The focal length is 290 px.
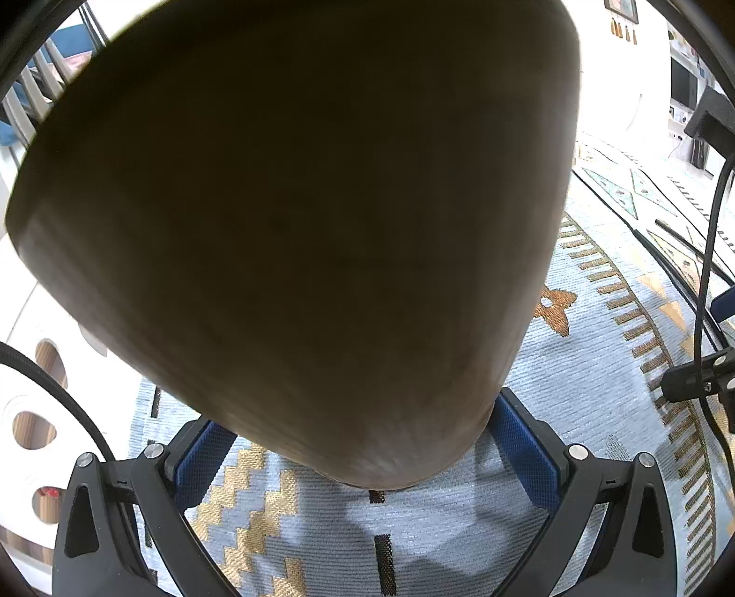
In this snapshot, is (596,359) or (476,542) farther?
(596,359)

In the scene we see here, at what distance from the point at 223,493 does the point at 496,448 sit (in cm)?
11.9

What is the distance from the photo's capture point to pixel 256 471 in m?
0.103

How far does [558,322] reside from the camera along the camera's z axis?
0.122m

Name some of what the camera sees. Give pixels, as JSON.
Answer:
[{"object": "wooden holder", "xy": [296, 219]}]

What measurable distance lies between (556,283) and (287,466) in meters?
0.163

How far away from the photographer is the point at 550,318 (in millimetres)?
125

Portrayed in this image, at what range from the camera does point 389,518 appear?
8.4 centimetres

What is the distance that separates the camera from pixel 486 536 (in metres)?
0.071

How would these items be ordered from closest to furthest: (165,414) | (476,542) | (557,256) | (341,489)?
(476,542), (341,489), (165,414), (557,256)

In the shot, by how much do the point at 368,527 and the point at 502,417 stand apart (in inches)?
2.52

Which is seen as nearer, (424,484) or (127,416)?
(424,484)

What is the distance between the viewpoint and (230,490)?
0.318 ft

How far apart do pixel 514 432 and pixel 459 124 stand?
9.2cm

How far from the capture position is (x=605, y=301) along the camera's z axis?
121mm

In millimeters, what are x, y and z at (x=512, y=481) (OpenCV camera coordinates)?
(55, 69, 84)

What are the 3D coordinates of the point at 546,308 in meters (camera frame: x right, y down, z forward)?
(0.092, 0.005, 0.129)

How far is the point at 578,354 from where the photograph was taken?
4.27 inches
